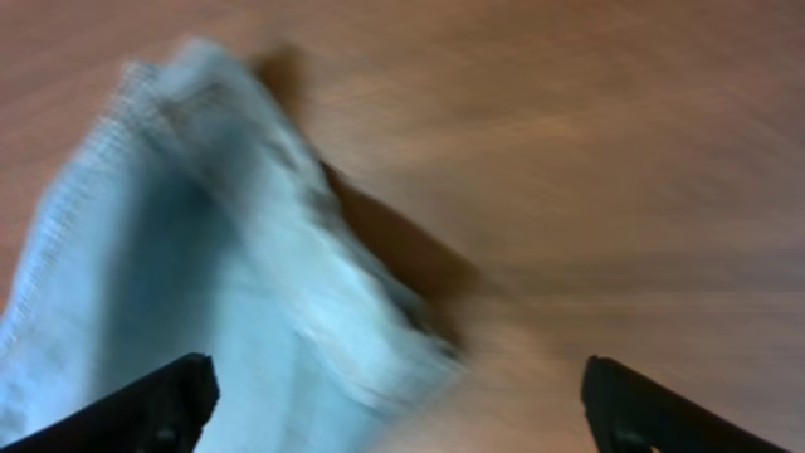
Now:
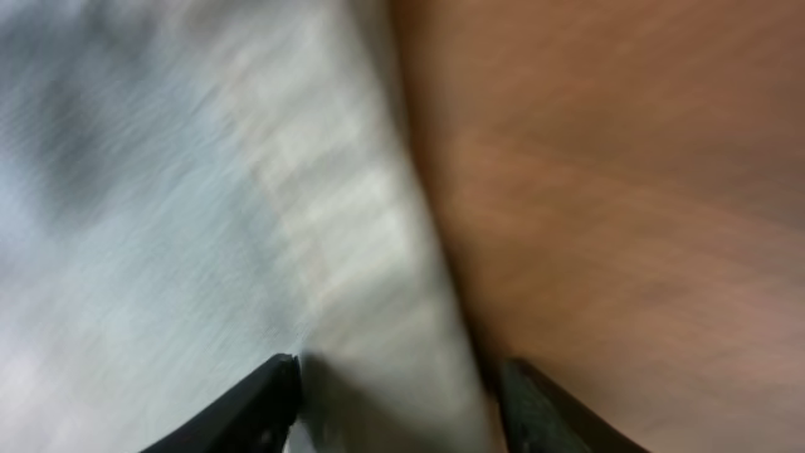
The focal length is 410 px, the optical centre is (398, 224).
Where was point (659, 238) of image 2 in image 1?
[483, 337]
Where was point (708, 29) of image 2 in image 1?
[457, 235]
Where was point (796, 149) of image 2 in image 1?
[518, 277]
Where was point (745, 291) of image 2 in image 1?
[531, 351]
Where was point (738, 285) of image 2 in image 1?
[527, 348]
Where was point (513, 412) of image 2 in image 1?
on the gripper
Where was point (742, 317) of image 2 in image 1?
[536, 364]
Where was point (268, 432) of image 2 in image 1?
on the gripper
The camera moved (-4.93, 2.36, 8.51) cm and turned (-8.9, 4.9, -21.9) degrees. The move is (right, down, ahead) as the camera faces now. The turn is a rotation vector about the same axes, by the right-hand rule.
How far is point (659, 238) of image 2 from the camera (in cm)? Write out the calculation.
In image 1: (483, 337)
Lens distortion: small
Without the rotation = (483, 337) rotated by (8.9, -4.9, 21.9) degrees = (411, 287)
Disparity in x = 411 - 659 = -248 px
Pixels from centre = 411 - 398 = 13 px
Depth = (focal length · move right - pixels from centre · move ahead) / disparity = (410 · (-4.93) - 13 · 8.51) / (-248) = (-2021.3 - 110.63) / (-248) = -2131.93 / (-248) = 8.6 cm
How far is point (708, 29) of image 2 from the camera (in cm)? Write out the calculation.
In image 1: (457, 235)
Lens distortion: small
Without the rotation = (457, 235) rotated by (8.9, -4.9, 21.9) degrees = (426, 187)
Disparity in x = 426 - 708 = -282 px
Pixels from centre = 426 - 398 = 28 px
Depth = (focal length · move right - pixels from centre · move ahead) / disparity = (410 · (-4.93) - 28 · 8.51) / (-282) = (-2021.3 - 238.28) / (-282) = -2259.58 / (-282) = 8.0 cm
